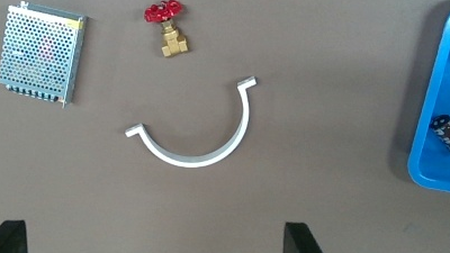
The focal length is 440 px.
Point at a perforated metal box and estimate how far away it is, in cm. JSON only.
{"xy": [42, 36], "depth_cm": 59.5}
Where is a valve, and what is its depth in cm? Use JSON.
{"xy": [162, 14], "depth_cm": 57.2}
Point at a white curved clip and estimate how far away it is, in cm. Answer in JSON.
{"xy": [187, 161], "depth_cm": 63.1}
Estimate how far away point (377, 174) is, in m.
0.64
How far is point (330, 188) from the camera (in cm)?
64.5
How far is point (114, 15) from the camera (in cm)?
61.7
